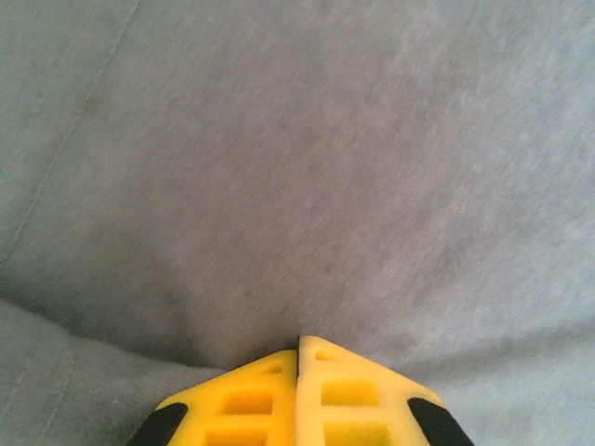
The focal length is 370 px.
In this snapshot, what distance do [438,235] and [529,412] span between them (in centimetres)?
7.0

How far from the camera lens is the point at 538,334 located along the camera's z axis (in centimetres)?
10.8

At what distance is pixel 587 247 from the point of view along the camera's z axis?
4.11 inches

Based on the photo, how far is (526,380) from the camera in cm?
11.1

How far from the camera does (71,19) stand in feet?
0.222

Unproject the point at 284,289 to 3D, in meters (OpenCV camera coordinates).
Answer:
(-0.002, 0.016, 0.088)

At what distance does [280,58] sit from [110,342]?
0.073m

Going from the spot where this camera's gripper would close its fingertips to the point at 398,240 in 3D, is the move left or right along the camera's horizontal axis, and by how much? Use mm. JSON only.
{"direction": "right", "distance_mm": 25}

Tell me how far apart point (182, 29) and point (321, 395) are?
0.249 feet

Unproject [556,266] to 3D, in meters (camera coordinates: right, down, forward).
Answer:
(0.075, 0.012, 0.104)

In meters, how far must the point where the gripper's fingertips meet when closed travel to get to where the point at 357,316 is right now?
0.019

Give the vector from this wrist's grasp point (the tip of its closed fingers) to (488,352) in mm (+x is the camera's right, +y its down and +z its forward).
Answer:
(56, 3, 12)

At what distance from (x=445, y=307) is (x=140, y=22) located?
9.8 centimetres

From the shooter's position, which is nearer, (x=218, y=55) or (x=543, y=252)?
(x=218, y=55)

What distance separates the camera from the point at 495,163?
0.303 feet

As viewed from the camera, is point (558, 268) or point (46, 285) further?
point (558, 268)

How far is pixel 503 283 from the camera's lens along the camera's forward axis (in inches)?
3.98

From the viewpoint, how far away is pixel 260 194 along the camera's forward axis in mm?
82

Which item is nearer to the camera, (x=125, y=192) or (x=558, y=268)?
(x=125, y=192)

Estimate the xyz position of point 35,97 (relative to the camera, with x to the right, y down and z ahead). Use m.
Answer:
(-0.049, -0.024, 0.069)

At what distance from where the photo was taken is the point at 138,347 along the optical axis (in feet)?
0.275

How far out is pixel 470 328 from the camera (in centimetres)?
10.2

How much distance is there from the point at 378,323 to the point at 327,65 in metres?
0.064

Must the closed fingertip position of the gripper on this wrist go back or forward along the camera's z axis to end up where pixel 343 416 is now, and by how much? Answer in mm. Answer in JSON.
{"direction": "back", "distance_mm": 34}

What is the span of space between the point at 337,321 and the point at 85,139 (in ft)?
0.231
